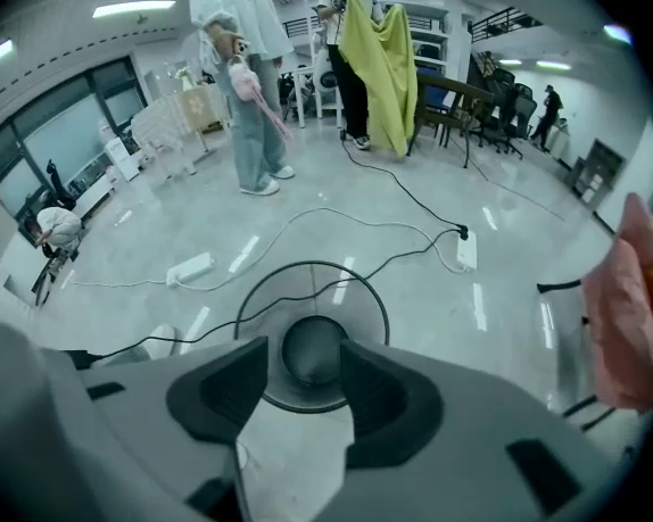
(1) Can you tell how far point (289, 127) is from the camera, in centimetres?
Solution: 197.8 cm
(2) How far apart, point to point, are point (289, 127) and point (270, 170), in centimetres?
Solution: 156.5 cm
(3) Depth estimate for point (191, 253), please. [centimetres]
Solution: 66.5 cm
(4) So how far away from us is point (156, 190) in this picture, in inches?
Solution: 48.4 in
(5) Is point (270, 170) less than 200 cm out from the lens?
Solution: yes
